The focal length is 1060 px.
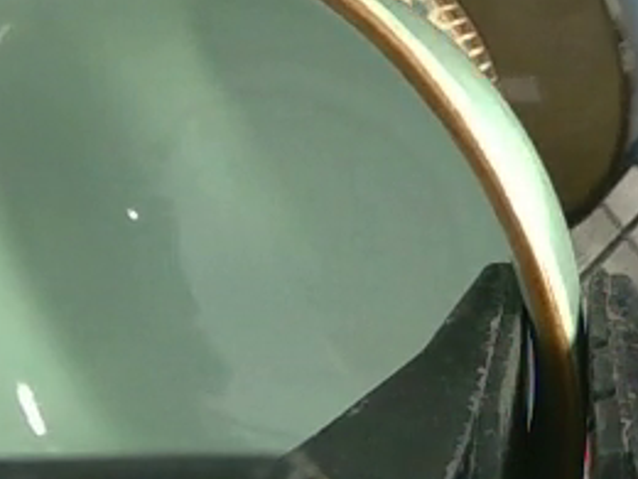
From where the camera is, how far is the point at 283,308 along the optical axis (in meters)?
0.195

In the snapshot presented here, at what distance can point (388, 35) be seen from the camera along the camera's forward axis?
122mm

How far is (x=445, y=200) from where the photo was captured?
0.165 metres

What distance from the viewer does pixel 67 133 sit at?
18.6 centimetres

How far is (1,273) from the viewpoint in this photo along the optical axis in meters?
0.196

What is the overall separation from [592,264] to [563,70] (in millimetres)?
123

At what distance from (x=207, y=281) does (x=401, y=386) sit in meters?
0.103

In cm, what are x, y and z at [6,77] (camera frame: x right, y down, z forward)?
(-4.7, -2.6, 17.8)

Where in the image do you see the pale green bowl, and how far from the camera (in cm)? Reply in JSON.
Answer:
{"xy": [143, 183], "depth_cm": 19.3}

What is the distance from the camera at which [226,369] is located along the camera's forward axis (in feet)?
0.660

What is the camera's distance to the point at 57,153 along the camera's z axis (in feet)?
0.618

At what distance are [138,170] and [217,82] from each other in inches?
0.93

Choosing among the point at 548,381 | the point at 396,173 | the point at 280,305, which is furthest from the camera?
the point at 280,305

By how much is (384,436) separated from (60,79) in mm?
111

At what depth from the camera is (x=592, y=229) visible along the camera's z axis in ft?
1.208

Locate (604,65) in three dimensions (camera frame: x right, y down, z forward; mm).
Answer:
(70, -43, 251)

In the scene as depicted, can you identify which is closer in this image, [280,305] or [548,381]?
[548,381]
